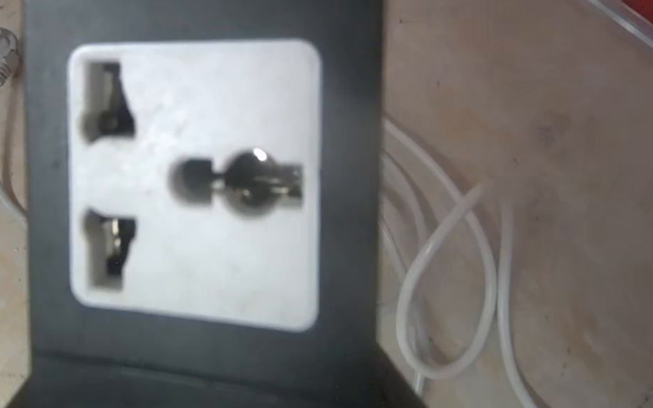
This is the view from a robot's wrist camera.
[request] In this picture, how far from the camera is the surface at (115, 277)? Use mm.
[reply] The surface at (115, 277) sits about 65 mm away.
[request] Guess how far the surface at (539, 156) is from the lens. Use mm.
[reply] 431 mm, roughly.
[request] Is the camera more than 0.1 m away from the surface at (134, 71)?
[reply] no
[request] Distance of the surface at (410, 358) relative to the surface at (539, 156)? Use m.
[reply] Somewhere around 0.185 m.
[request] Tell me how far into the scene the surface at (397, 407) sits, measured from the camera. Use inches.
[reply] It's roughly 3.4 in from the lens.
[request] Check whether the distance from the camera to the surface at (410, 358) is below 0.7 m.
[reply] yes
